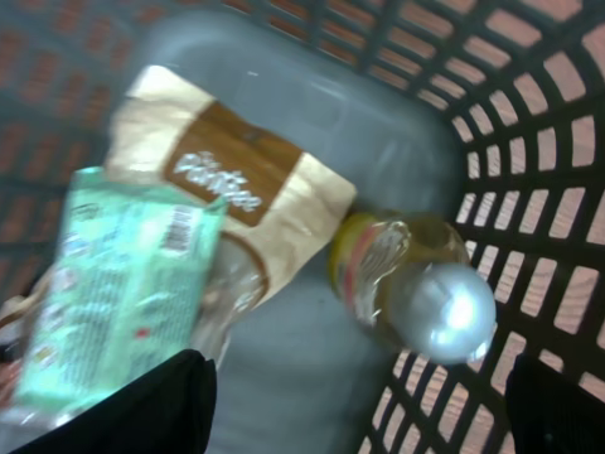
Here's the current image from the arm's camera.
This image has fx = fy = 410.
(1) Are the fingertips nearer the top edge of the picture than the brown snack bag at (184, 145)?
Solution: No.
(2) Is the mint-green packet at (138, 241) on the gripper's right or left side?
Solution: The mint-green packet at (138, 241)? left.
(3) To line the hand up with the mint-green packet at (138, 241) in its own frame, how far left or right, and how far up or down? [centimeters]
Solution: It's 11.9 cm to the left and 3.4 cm down in the gripper's frame.
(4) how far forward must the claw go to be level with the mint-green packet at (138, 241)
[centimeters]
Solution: 12.9 cm in the pointing direction.
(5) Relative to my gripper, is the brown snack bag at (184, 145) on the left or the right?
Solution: That's left.
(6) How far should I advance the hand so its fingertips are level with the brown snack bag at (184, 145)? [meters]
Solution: Something like 0.182 m.
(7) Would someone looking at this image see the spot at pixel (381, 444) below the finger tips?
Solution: Yes.
